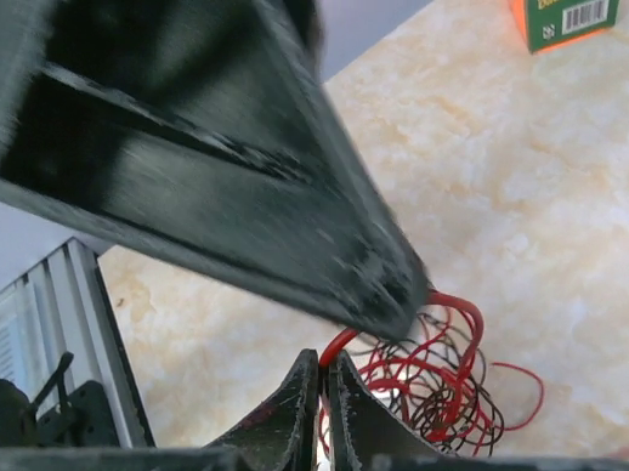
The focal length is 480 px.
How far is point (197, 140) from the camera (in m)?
0.088
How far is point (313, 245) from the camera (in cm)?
8.9
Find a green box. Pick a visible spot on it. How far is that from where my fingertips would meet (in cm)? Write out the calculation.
Where the fingertips would meet: pixel (326, 359), depth ≈ 14.9 cm
Green box: pixel (550, 23), depth ≈ 40.4 cm
Ahead = object depth - fingertip depth = 40.4 - 14.9 = 25.5 cm
Right of the fingertips ≈ 18.6 cm
Down from the fingertips ≈ -25.4 cm
Total distance = √(ahead² + right² + down²) = √(25.5² + 18.6² + (-25.4)²) = 40.5 cm
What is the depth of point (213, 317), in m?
0.424
